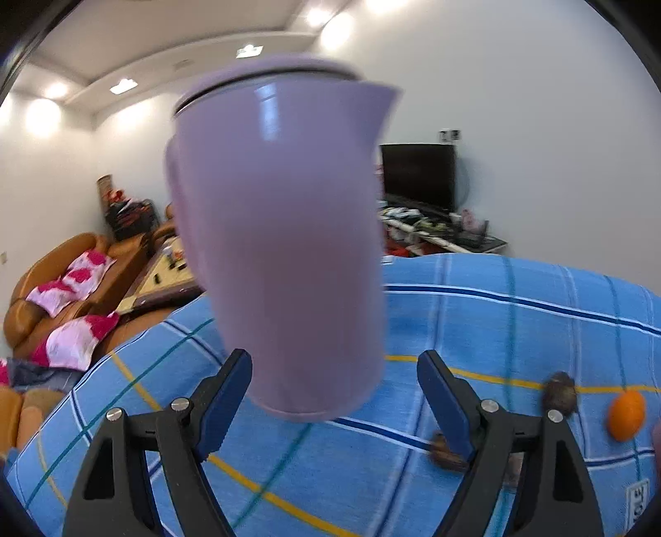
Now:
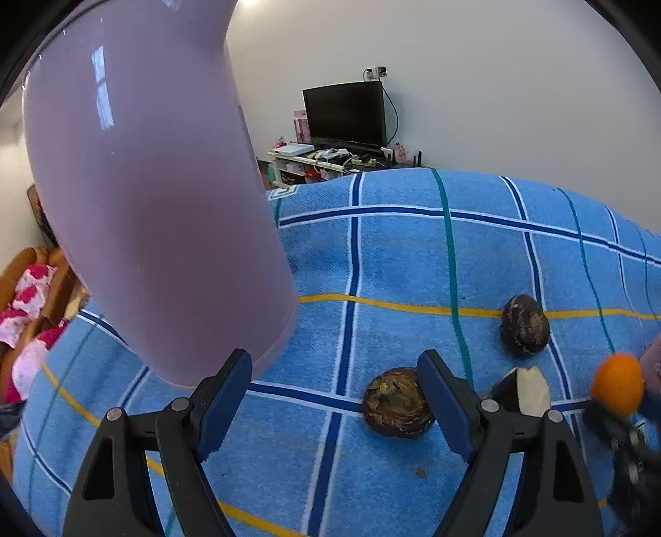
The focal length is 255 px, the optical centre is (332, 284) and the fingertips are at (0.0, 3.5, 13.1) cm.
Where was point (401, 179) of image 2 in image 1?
[478, 264]
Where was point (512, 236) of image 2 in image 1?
[560, 322]
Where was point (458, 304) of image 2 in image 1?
[510, 375]
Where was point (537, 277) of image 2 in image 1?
[576, 358]
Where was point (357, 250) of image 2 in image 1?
[438, 322]
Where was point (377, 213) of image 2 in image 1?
[456, 294]
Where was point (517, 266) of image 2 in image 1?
[561, 348]
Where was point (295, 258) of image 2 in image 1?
[386, 320]
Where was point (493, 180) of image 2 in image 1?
[553, 271]
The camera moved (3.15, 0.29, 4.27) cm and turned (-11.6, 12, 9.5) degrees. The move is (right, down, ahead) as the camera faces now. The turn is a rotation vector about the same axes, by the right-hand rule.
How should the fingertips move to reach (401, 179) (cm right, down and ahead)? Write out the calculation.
Same point in image 1: (478, 264)
Lens distortion: too large to triangulate
Depth by eye ≈ 19.9 cm
Right of the camera ≈ 5.9 cm
Down from the camera ≈ -9.0 cm
Offset = (right, down, depth) − fingertips = (5.9, -9.0, 19.9) − (0.0, 3.5, 13.1) = (5.9, -12.5, 6.8) cm
Would closing now pinch that exact spot? no
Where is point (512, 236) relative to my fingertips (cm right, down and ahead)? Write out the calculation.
Same point in image 1: (560, 322)
Lens distortion: too large to triangulate
Depth by eye ≈ 16.4 cm
Right of the camera ≈ 14.3 cm
Down from the camera ≈ -3.9 cm
Offset = (right, down, depth) − fingertips = (14.3, -3.9, 16.4) − (0.0, 3.5, 13.1) = (14.3, -7.4, 3.3) cm
Would closing now pinch that exact spot? no
